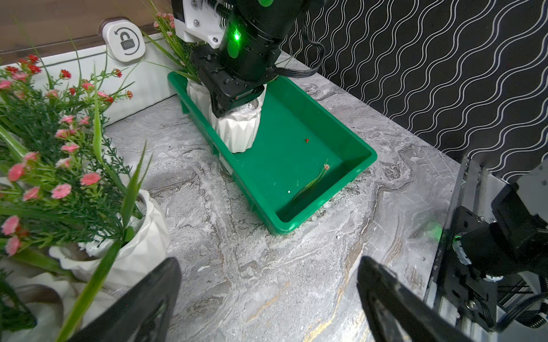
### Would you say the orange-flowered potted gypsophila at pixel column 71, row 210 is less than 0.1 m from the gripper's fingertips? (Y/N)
N

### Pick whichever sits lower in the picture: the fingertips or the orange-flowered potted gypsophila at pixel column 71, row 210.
the fingertips

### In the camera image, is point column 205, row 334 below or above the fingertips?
below

